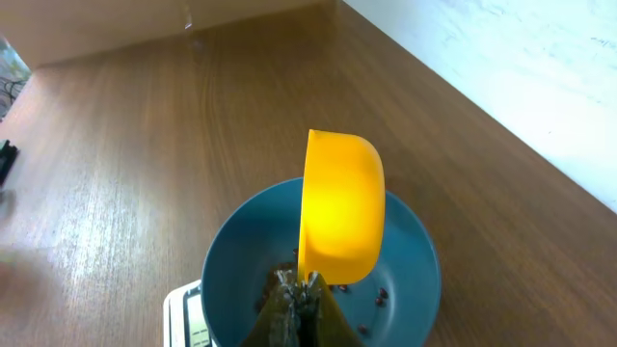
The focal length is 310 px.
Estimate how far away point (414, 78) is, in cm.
56.3
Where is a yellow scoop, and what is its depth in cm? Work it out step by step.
Pixel: (343, 191)
Edge pixels: (302, 205), (384, 212)
Size in the image = √((384 − 302)² + (212 − 205)²) = 82 px
Real size ≈ 3.1 cm
Distance from the camera = focal length × real size / size in the image = 310 × 3.1 / 82 = 11.7 cm
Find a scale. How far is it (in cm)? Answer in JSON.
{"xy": [185, 328], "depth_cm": 28.6}
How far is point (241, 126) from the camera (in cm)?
51.5
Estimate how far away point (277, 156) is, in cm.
45.7
